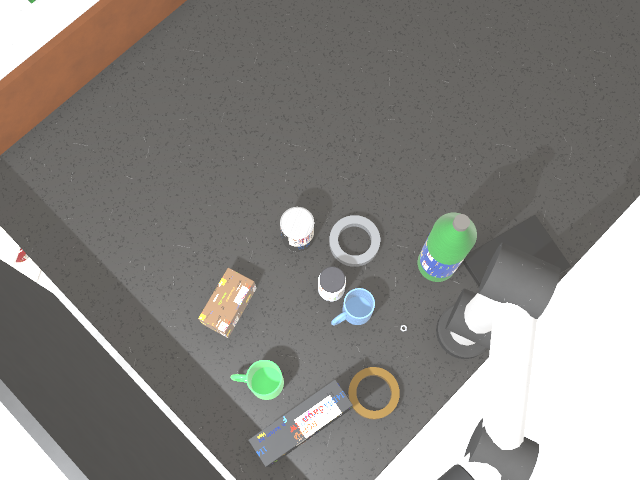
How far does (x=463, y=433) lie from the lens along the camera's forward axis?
253.1 centimetres

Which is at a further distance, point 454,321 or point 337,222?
point 337,222

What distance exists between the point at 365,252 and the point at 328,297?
13.7 centimetres

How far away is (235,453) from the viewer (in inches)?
63.95

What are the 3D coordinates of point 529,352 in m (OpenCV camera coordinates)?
(0.340, 0.183, 1.248)

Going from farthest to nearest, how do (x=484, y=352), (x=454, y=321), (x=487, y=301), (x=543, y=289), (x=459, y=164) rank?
(x=459, y=164)
(x=484, y=352)
(x=454, y=321)
(x=487, y=301)
(x=543, y=289)

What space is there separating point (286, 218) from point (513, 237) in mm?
517

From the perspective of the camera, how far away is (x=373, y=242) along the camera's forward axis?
1.73m

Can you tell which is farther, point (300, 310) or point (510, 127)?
point (510, 127)

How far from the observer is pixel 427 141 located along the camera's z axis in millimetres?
1826

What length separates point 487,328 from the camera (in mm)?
1458

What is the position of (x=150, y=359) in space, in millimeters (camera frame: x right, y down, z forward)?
(-370, 261, 1678)

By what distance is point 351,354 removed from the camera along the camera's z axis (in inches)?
66.31

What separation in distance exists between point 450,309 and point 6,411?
1633 millimetres

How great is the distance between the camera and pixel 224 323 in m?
1.63

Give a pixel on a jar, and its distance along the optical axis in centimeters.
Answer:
(331, 283), 162.9 centimeters

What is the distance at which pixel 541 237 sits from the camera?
68.33 inches

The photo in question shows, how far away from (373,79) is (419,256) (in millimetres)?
465
